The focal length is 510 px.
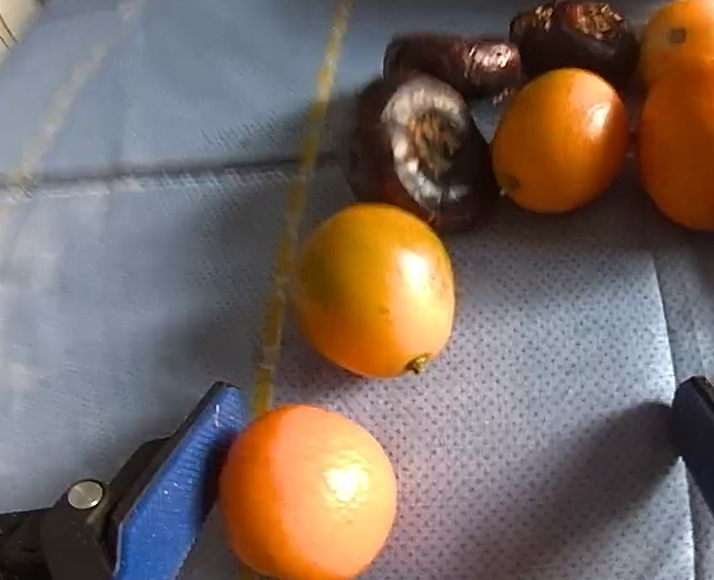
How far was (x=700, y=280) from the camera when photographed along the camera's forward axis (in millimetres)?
114

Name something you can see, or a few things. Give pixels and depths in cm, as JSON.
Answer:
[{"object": "yellow-orange fruit", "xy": [375, 290], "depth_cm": 10.0}, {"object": "small orange", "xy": [309, 494], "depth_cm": 8.5}]

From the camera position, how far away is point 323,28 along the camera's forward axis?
0.205 m

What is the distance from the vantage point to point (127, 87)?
22.1cm

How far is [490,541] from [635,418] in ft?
0.143

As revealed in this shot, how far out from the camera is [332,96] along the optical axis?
17.9 cm

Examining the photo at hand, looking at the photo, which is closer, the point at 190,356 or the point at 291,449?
the point at 291,449

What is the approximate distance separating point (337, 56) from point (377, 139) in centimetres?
9.3

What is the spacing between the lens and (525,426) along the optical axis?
0.110 meters

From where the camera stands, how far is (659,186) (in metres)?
0.110

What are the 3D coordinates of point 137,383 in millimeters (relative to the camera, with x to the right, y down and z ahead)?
(-65, 28, 140)

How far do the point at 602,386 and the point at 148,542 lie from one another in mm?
101

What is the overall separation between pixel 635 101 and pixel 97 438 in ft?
0.663

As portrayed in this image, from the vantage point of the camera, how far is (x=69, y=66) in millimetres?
253

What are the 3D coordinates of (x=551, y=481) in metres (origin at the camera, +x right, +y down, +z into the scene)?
(0.041, 0.043, 0.102)

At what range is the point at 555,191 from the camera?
0.383 ft

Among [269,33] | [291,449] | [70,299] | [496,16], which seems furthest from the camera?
[269,33]

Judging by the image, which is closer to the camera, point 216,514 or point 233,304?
point 216,514
